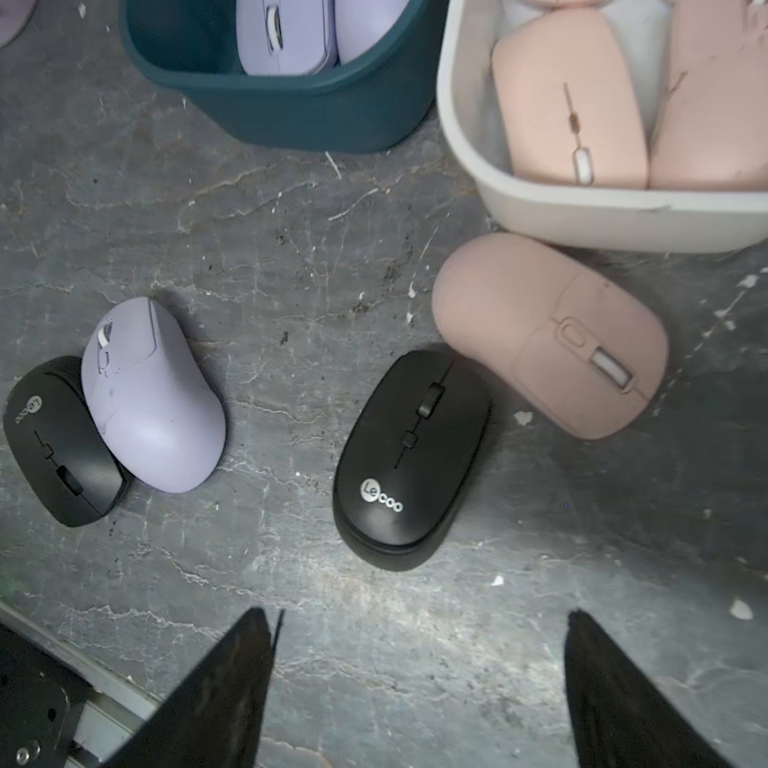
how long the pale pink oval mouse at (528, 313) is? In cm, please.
10.4
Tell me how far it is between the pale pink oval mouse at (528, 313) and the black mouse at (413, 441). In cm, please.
7.0
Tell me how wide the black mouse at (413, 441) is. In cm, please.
5.6
